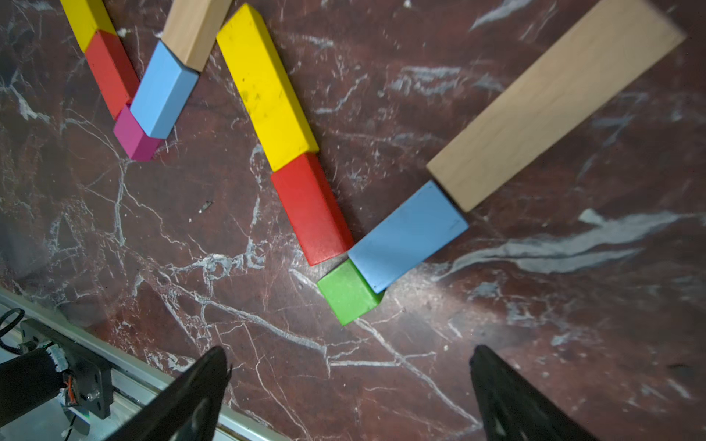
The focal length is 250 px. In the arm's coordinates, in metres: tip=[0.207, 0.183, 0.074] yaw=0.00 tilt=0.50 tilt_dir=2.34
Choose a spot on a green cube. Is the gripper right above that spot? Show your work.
Green cube: pixel (348, 289)
Where the gripper would land: (381, 300)
Error right in the image ≈ -0.019 m
Error up in the image ≈ 0.004 m
Image right, in the arm's axes = (cos(yaw), sin(yaw)) = (cos(0.00), sin(0.00)) = (1.000, 0.000)
Image up, in the arm's axes = (-sin(yaw), cos(yaw)) = (0.000, 1.000)
Move = error right * image right + error up * image up = -0.019 * (1.000, 0.000) + 0.004 * (0.000, 1.000) = (-0.019, 0.004) m
Target = tip + move = (0.207, 0.183) + (-0.019, 0.004) = (0.188, 0.187) m
Length of the move = sqrt((-0.019)^2 + 0.004^2) = 0.019 m
Lined up (within 0.02 m)? 0.019 < 0.02, so yes
